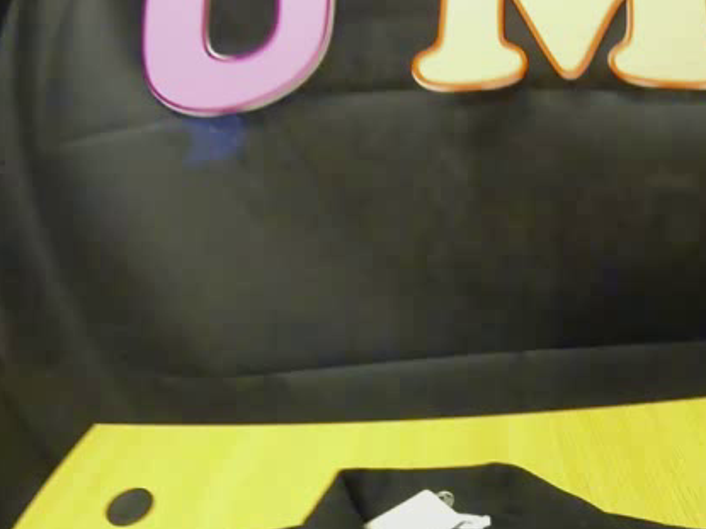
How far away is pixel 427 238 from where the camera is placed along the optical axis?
583 millimetres

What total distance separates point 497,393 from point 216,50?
22.68 inches

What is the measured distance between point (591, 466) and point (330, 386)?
14.46 inches

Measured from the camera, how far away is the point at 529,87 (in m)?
0.502

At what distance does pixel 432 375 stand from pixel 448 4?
18.42 inches

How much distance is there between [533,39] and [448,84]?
0.324 ft

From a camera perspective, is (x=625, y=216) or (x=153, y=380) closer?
(x=625, y=216)

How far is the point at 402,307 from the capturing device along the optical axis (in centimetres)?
61.2

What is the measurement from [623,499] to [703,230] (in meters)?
0.362

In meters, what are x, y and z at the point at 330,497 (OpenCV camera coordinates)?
(-0.028, 0.185, 0.363)

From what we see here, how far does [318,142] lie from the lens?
0.579 meters

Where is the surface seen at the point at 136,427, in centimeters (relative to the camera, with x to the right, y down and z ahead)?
(-25.7, 18.0, 54.4)

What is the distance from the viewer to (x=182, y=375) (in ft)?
2.365

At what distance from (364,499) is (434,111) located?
41.3cm

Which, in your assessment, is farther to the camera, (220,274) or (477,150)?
(220,274)

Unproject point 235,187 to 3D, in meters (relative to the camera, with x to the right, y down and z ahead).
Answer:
(-0.144, -0.101, 0.623)

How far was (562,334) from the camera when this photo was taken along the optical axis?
0.581 m

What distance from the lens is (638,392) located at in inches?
22.55

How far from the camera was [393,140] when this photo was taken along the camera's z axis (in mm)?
558

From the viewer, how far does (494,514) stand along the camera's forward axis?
0.314 meters

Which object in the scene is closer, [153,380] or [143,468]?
[143,468]
